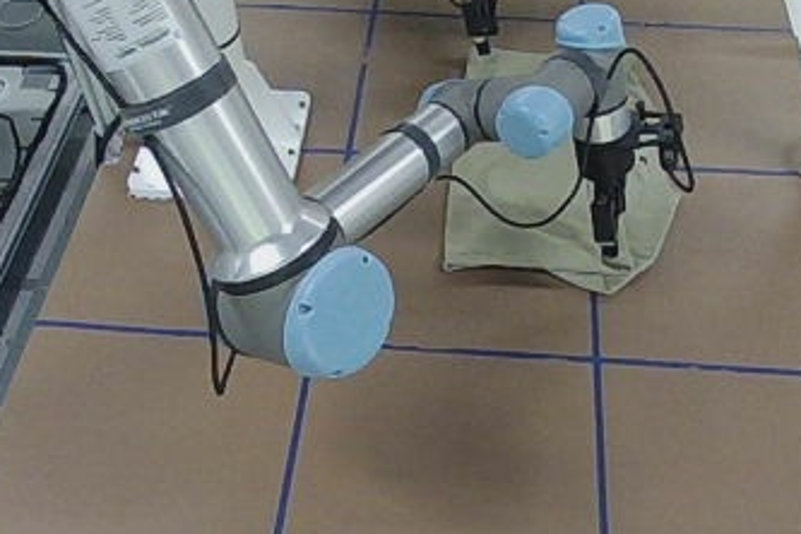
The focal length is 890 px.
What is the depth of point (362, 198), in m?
0.960
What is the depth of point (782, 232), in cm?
139.1
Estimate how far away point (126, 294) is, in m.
1.305
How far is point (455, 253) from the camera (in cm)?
133.1
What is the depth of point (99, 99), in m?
1.390
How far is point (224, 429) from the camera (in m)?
1.172
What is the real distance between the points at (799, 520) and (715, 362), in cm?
25.1
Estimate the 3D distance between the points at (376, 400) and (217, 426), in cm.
21.2
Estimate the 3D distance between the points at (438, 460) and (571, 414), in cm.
19.3
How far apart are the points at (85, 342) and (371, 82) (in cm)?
69.5
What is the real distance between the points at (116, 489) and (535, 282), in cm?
65.0
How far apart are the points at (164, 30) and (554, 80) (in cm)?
48.1
